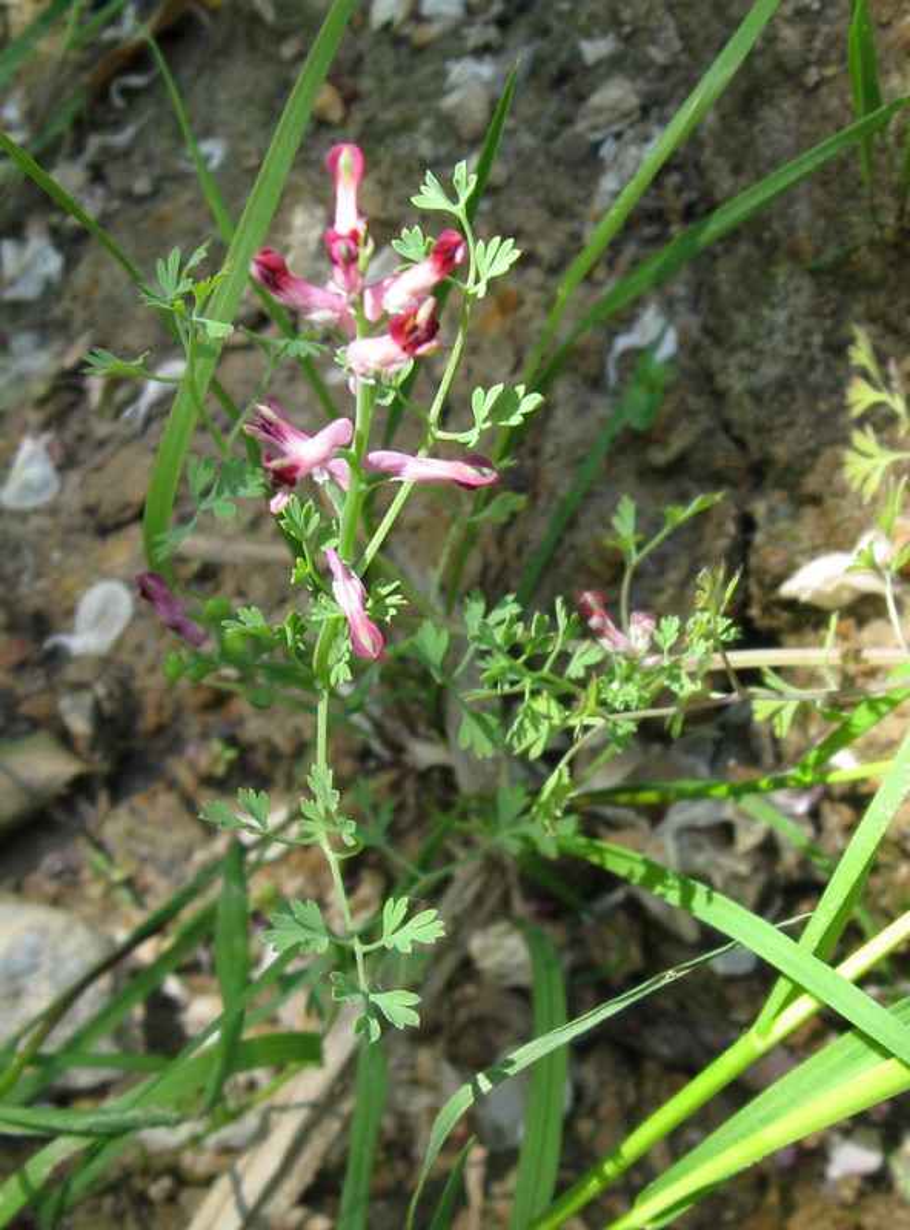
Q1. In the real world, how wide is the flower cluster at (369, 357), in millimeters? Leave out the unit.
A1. 19

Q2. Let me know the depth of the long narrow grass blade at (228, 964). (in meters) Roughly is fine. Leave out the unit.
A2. 0.18

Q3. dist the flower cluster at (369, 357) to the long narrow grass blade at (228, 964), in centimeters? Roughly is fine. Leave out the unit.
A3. 8

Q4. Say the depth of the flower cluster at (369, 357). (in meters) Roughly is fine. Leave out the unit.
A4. 0.12

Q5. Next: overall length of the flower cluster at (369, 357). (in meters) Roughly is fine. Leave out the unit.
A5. 0.04

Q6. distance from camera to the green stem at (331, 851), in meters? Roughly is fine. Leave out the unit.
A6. 0.14

